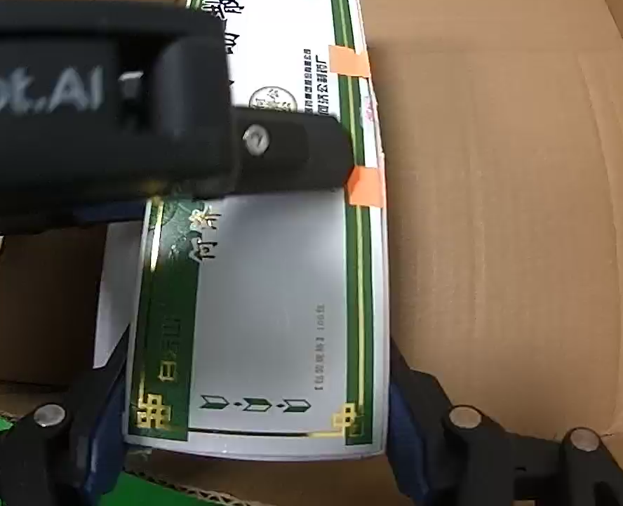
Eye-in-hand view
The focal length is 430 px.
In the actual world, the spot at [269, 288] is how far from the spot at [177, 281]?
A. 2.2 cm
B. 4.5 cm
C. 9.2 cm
A
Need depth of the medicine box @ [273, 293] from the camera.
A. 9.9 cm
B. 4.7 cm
A
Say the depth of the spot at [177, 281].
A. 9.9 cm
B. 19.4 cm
A
